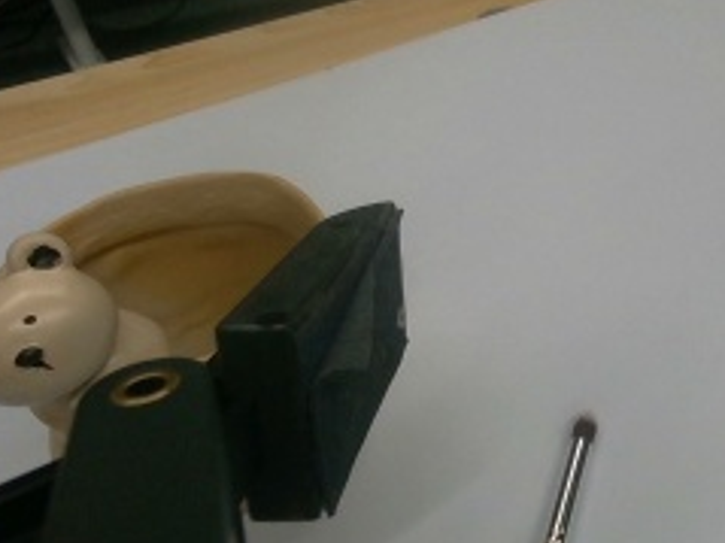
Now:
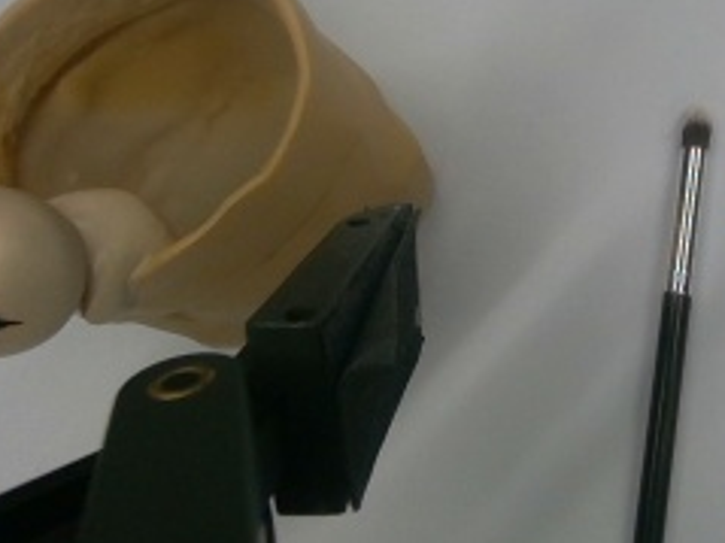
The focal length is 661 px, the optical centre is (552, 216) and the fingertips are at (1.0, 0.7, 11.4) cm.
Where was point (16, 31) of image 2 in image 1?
[117, 205]
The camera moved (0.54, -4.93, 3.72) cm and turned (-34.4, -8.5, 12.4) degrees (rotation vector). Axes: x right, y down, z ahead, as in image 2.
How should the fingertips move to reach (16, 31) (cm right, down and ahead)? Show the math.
Same point in image 1: (117, 205)
Lens distortion: small
With the camera's turn undone = (117, 205) rotated by (34.4, 8.5, -12.4) degrees = (154, -124)
Parallax in y = -124 − 31 = -155 px
Pixels from centre = -124 − 216 = -340 px
Depth = (focal length × move down − pixels from centre × move ahead) ÷ parallax = (661 × (-4.93) − (-340) × 3.72) ÷ (-155) = (-3258.73 − (-1264.8)) ÷ (-155) = -1993.93 ÷ (-155) = 12.9 cm
Right of the camera = (x − centre x) × depth ÷ focal length = (16 − 552) × 12.9 ÷ 661 = -10.5 cm
Down from the camera = (y − centre y) × depth ÷ focal length = (31 − 216) × 12.9 ÷ 661 = -3.6 cm
Offset = (right, down, depth) − fingertips = (-10.5, -3.6, 12.9) − (1.0, 0.7, 11.4) = (-11.5, -4.3, 1.5) cm
Is that point where the fingertips would close? no
